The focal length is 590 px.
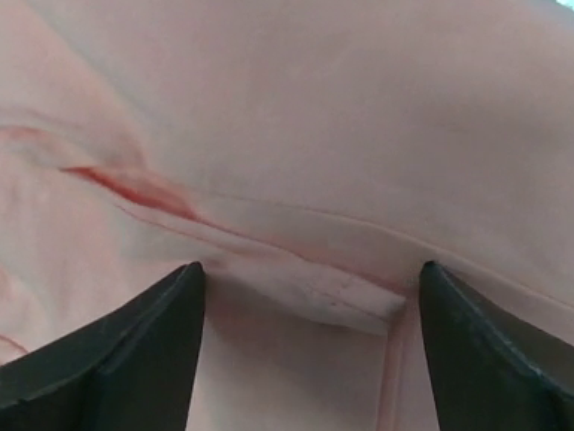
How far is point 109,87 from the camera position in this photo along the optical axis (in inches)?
6.12

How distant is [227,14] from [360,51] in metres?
0.03

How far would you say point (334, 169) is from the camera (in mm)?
149

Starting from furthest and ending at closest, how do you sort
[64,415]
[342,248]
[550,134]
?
[342,248], [550,134], [64,415]

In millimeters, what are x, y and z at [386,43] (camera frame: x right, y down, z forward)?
(23, -40, 136)

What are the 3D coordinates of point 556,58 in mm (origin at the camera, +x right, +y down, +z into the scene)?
(61, -35, 129)

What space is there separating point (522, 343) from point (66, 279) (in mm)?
136

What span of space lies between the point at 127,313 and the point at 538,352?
0.232 feet

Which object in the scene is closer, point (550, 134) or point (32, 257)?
point (550, 134)

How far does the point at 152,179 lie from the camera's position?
16.2 centimetres

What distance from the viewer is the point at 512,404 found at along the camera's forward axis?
78 mm

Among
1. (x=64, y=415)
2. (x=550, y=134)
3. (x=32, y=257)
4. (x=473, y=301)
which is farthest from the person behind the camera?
(x=32, y=257)

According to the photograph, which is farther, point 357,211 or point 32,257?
point 32,257

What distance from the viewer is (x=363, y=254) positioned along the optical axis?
0.15 meters

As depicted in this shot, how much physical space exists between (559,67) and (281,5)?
0.07m

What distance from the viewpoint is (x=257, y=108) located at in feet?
0.49

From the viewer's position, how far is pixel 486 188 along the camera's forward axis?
142mm

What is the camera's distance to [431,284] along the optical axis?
13.3 centimetres

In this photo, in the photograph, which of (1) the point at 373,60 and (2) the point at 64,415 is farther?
(1) the point at 373,60

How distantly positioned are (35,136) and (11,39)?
0.03 meters

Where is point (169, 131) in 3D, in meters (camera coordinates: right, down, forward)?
(-0.031, -0.022, 0.156)

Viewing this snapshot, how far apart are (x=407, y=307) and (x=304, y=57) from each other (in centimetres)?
7.1

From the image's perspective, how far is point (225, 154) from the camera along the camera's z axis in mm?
155
